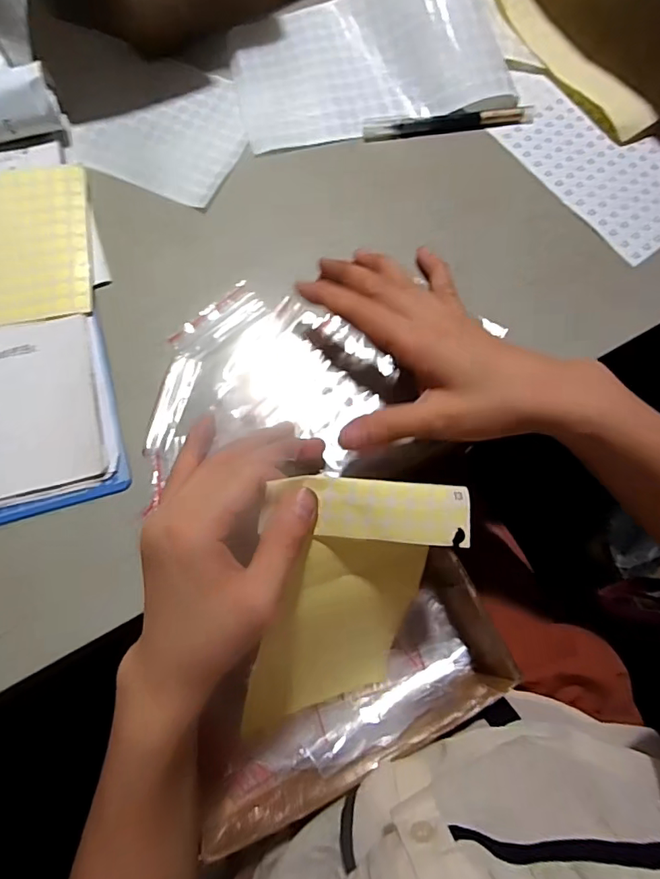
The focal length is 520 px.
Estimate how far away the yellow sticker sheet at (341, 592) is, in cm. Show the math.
Edges: (271, 481), (269, 731)
Physical size parallel to the image plane ~ 17.1 cm
Apparent size = sqrt((271 - 269)**2 + (731 - 481)**2) = 250 px
Depth = focal length * physical size / apparent size = 520 * 17.1 / 250 = 35.6 cm
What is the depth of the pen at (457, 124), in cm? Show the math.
Edges: (363, 134), (532, 113)
Physical size parallel to the image plane ~ 13.9 cm
Apparent size = sqrt((532 - 363)**2 + (134 - 113)**2) = 170 px
Depth = focal length * physical size / apparent size = 520 * 13.9 / 170 = 42.5 cm
